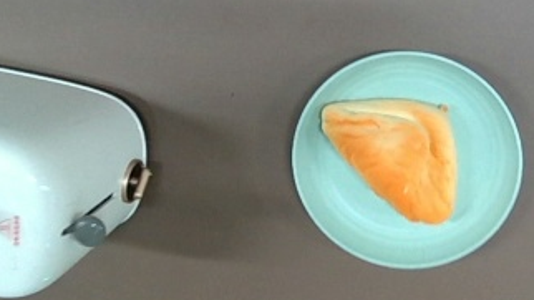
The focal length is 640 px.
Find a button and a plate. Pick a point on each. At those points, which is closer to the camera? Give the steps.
Button: at (88, 229), depth: about 46.9 cm
Plate: at (490, 168), depth: about 56.2 cm
Comparison: 46.9 < 56.2
Closer to the camera: button
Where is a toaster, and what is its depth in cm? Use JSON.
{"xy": [24, 145], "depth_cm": 46.1}
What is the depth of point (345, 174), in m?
0.584
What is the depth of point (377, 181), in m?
0.543
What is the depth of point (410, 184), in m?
0.538
